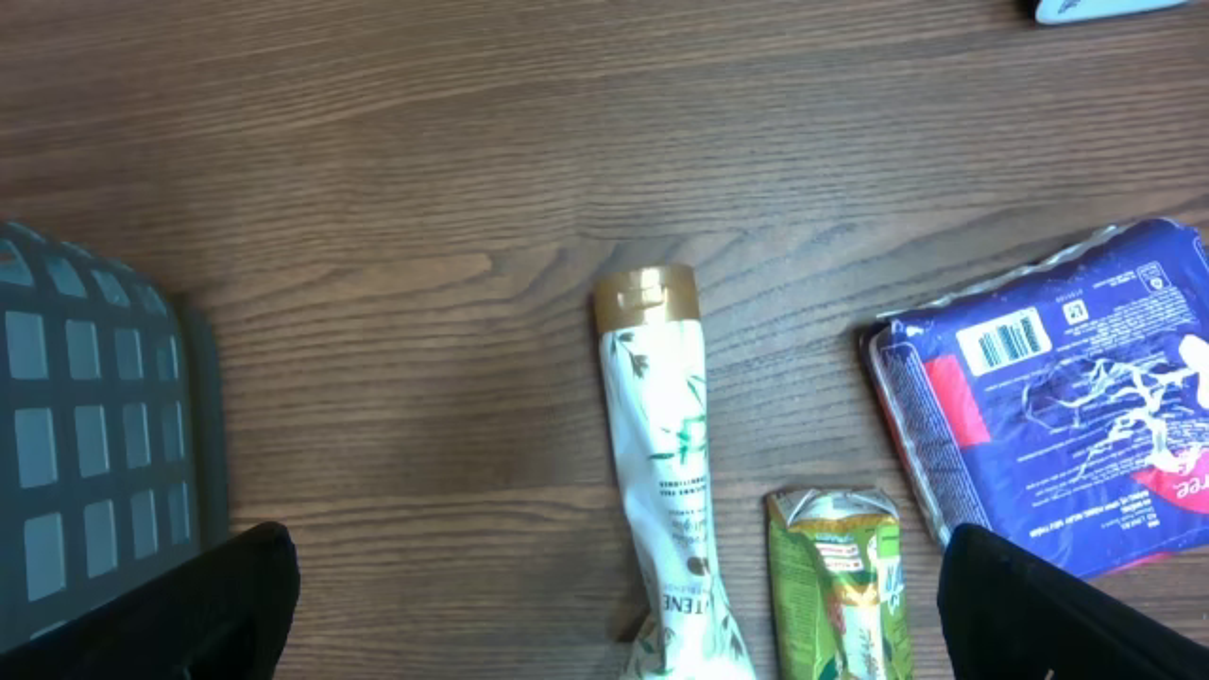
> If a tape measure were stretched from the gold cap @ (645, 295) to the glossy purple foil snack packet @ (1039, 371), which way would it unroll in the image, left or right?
right
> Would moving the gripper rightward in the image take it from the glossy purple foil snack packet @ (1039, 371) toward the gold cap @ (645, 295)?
no
